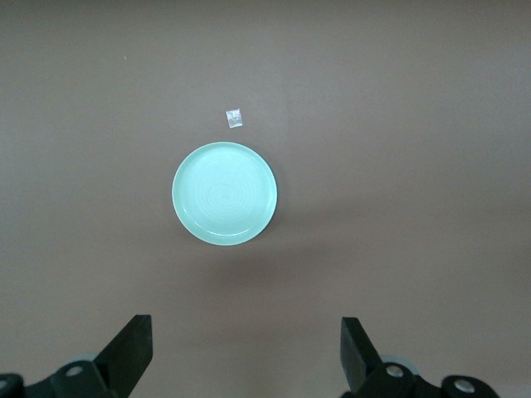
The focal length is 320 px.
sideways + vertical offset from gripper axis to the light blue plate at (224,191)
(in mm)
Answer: left: 70, then up: 46
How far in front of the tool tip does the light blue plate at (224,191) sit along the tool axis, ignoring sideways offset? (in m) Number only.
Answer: 0.425
